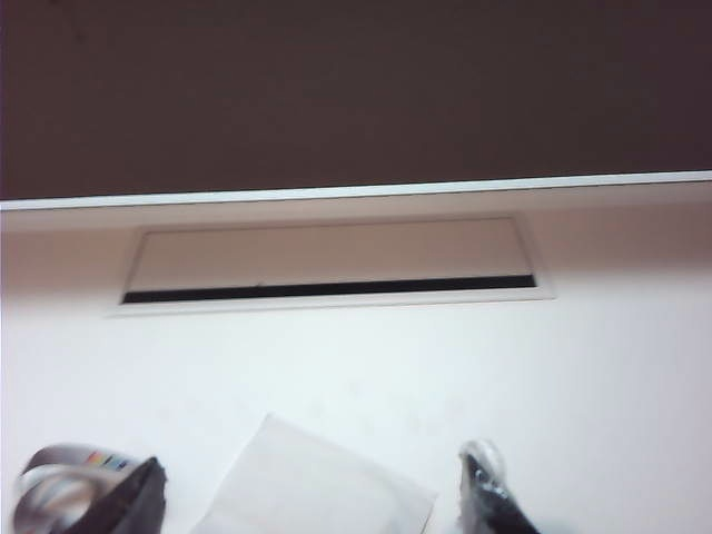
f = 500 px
- With x increasing rightward, is the step dx from the image centre to the lanyard at (60, 488) positive?
Options: no | yes
- no
- To drag the tissue at (317, 484) away from the lanyard at (60, 488), should I pull it rightward in the picture?
Options: no | yes
- yes
